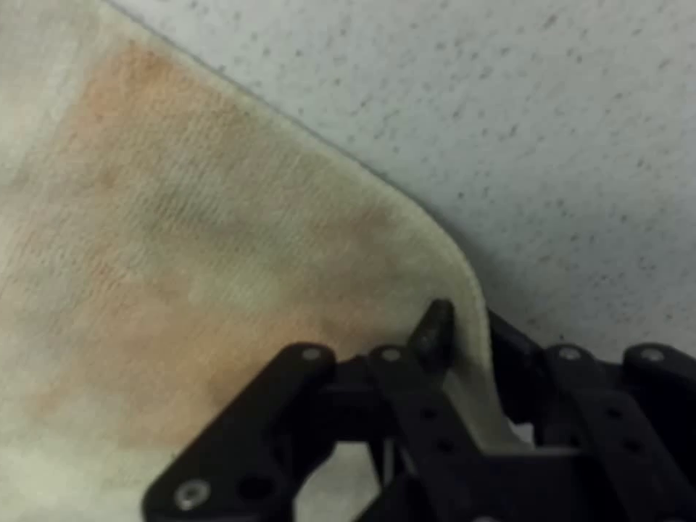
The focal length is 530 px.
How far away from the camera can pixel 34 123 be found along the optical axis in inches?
5.48

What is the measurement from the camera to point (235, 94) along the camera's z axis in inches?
5.45

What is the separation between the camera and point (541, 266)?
164mm

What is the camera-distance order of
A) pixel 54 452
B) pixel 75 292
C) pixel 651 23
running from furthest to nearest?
pixel 54 452
pixel 75 292
pixel 651 23

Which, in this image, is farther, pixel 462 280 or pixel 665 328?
pixel 665 328

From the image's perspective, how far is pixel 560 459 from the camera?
0.091 meters

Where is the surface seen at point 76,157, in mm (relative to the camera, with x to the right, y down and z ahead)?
(-72, -28, 143)

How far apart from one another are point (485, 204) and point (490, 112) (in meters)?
0.026

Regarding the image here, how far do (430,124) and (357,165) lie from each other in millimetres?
23

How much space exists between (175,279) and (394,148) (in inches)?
2.91

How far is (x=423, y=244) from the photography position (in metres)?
0.153

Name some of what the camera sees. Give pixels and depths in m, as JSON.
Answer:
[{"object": "towel", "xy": [191, 239], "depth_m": 0.152}]

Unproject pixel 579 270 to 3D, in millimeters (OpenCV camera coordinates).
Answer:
(72, 3, 165)

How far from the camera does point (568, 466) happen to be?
0.293 feet

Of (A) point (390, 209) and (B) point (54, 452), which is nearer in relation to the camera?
(A) point (390, 209)

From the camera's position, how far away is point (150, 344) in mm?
165

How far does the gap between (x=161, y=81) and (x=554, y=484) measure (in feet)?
0.413

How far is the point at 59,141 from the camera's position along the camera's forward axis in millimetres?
141
